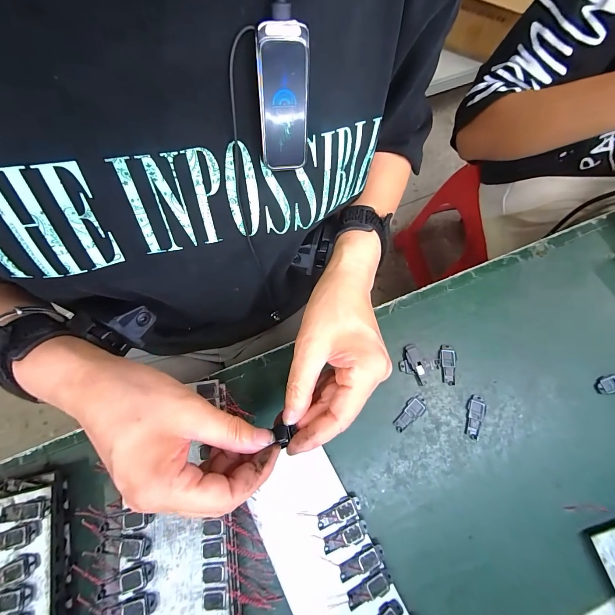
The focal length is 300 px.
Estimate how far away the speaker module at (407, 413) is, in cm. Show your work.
Edges: (394, 425), (424, 400)
Physical span ≈ 3.8 cm
Span in pixels = sqrt((424 - 394)^2 + (425 - 400)^2) = 39 px
Distance = focal length * physical span / span in pixels = 300 * 3.8 / 39 = 29.2 cm
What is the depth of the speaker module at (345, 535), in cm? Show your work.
Edges: (324, 546), (366, 529)
Physical span ≈ 3.9 cm
Span in pixels = sqrt((366 - 324)^2 + (546 - 529)^2) = 45 px
Distance = focal length * physical span / span in pixels = 300 * 3.9 / 45 = 26.0 cm
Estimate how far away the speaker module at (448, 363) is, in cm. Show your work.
Edges: (447, 345), (447, 384)
Physical span ≈ 4.0 cm
Span in pixels = 384 - 345 = 39 px
Distance = focal length * physical span / span in pixels = 300 * 4.0 / 39 = 30.8 cm
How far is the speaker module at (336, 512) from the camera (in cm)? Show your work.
Edges: (318, 527), (359, 501)
Physical span ≈ 4.2 cm
Span in pixels = sqrt((359 - 318)^2 + (527 - 501)^2) = 49 px
Distance = focal length * physical span / span in pixels = 300 * 4.2 / 49 = 25.7 cm
